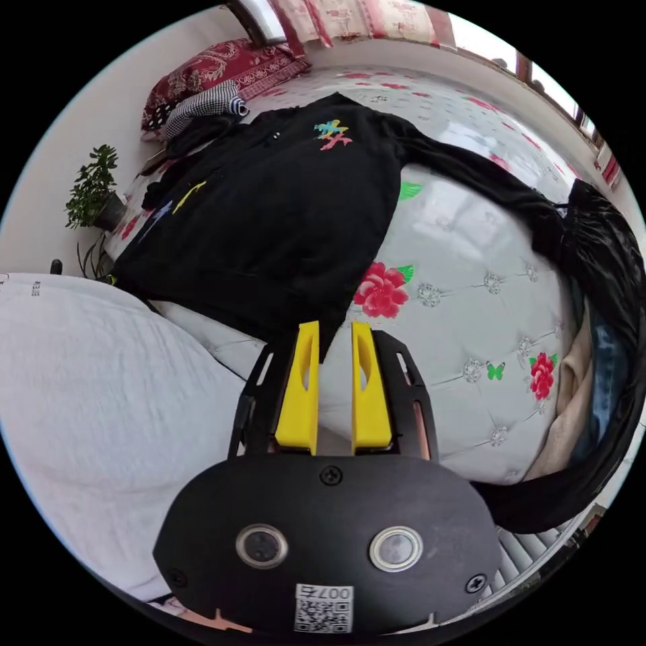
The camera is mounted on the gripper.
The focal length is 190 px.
(1) What's the distance to the surface at (x=464, y=388) from the camera position? [cm]
Solution: Looks like 25.3 centimeters.
(2) Find the real distance, not the image one, between the surface at (x=483, y=392) and the surface at (x=386, y=232). [cm]
Solution: Roughly 33.4 centimeters in a straight line.
(3) So how far away from us is the surface at (x=450, y=373) in this picture? [cm]
Solution: It's about 26.1 centimeters away.
(4) Does the gap between the lens and the surface at (x=388, y=311) exceed 22 centimeters?
Solution: yes
(5) In this image, which is closer: the surface at (x=483, y=392) or the surface at (x=381, y=219)?
Solution: The surface at (x=483, y=392) is the nearer one.
(6) Looking at this photo, what's the depth of the surface at (x=386, y=232)? [cm]
Solution: 31.3 centimeters from the camera.
